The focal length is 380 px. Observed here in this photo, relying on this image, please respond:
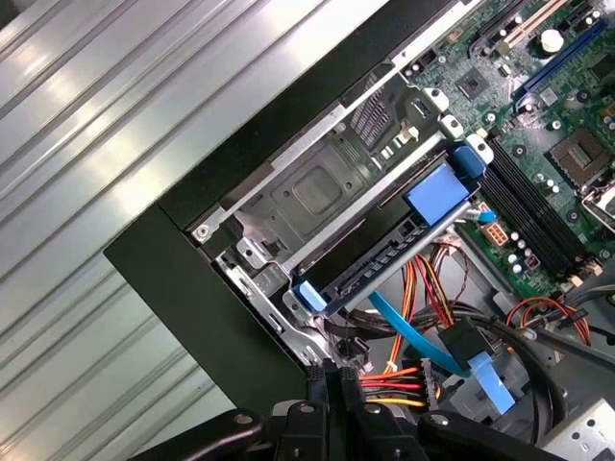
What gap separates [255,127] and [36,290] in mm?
307

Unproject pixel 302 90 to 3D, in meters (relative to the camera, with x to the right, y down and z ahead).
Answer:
(-0.003, -0.067, 0.176)

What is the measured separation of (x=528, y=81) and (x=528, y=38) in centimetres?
3.7

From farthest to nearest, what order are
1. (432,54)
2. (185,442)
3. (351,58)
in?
(432,54) → (351,58) → (185,442)

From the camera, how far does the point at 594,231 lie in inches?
13.06

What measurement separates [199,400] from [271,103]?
0.291 meters

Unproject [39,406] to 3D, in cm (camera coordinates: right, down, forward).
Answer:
(-25.1, 16.0, 35.2)

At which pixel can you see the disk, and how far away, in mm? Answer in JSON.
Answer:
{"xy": [383, 254], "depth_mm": 197}

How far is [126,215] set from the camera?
0.352m

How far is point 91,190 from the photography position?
351mm

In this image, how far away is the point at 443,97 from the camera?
19.0 cm

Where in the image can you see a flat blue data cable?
(422,346)

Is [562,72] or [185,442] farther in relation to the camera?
[562,72]

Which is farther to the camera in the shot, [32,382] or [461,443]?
[32,382]

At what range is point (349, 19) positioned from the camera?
0.350 meters

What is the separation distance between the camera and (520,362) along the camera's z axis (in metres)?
0.290

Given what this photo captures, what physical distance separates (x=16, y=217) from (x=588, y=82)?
53.2 centimetres

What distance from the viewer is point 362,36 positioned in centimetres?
17.6

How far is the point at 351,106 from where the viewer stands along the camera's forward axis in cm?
18.2
